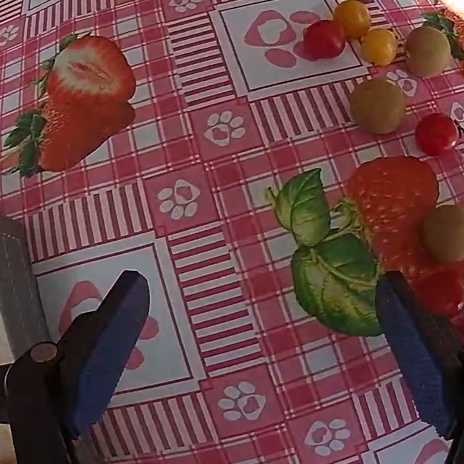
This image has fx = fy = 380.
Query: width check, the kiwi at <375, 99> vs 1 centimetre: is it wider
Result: yes
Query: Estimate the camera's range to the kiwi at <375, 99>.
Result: 16.5 centimetres
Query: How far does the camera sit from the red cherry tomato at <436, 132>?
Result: 16.5 centimetres
